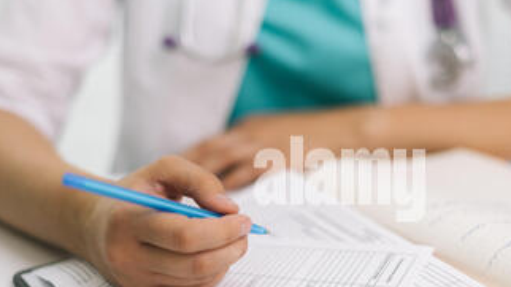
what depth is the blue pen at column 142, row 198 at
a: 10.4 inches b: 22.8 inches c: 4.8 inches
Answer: b
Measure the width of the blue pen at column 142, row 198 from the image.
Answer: 0.3 inches
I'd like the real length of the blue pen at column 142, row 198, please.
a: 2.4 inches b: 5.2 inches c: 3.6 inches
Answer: b
